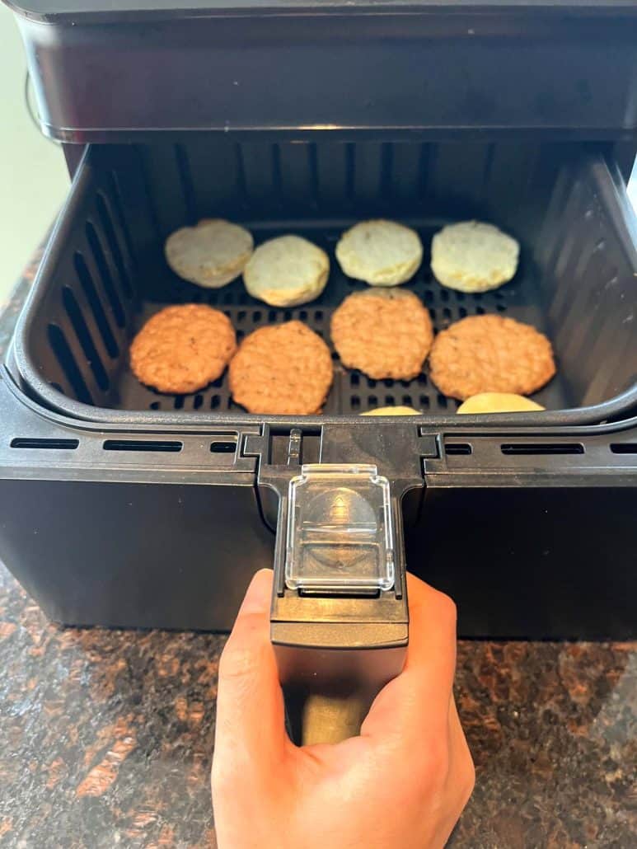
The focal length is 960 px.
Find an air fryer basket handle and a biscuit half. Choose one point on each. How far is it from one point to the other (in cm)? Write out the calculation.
Air fryer basket handle: at (337, 615), depth ≈ 38.6 cm
Biscuit half: at (209, 252), depth ≈ 69.9 cm
Gap in the image plane ≈ 22.0 cm
Depth gap = 69.9 - 38.6 = 31.3 cm
Total distance = √(gap in the image plane² + depth gap²) = √(22.0² + 31.3²) = 38.3 cm
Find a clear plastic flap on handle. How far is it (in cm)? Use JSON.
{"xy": [339, 530], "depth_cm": 40.3}
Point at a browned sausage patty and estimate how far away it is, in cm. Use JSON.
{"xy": [490, 358], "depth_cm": 65.2}
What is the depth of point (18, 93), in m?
0.859
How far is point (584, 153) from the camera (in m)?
0.599
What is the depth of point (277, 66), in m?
0.540
